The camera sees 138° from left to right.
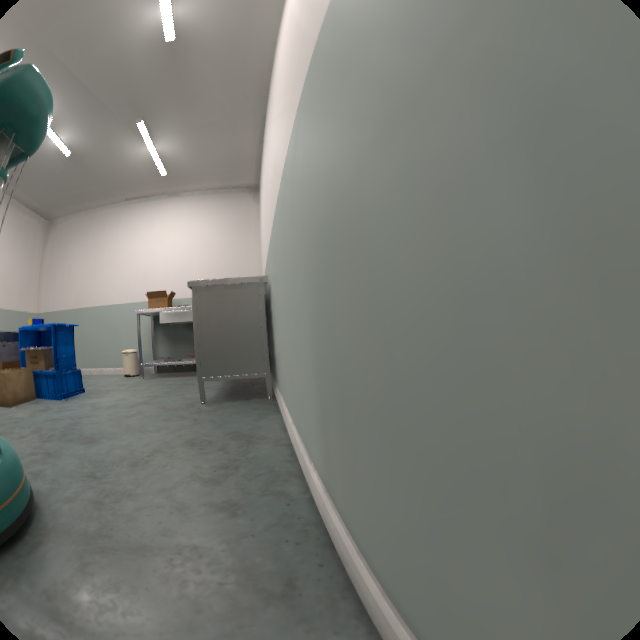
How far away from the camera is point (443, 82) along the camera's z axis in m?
0.111

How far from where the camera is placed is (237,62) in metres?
1.491

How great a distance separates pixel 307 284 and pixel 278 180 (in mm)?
759

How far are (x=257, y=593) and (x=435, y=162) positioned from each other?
25.47 inches

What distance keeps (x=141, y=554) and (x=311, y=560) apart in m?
0.384

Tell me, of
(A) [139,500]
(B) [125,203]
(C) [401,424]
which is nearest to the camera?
(C) [401,424]

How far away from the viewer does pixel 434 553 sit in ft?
0.479

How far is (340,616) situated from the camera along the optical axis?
233 millimetres

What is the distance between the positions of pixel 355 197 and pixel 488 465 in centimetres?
28.4

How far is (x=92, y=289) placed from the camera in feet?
10.457

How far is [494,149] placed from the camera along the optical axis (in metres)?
0.095

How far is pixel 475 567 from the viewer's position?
10.0cm

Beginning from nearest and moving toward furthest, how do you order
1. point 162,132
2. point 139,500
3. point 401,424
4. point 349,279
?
1. point 401,424
2. point 349,279
3. point 139,500
4. point 162,132

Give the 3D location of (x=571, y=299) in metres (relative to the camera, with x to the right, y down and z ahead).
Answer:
(0.101, -0.008, 0.072)

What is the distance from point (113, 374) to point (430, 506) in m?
4.564

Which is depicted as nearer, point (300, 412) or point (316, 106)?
point (316, 106)

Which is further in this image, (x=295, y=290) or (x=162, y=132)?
(x=162, y=132)

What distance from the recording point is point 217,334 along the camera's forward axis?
1781 millimetres

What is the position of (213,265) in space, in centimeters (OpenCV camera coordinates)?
(-160.7, -82.2, 372.0)

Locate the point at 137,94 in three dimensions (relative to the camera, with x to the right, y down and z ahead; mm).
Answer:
(-1809, -2236, 1481)

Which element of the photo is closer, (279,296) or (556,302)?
(556,302)

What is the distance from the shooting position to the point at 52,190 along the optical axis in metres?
2.236

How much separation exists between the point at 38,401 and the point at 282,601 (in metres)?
2.637
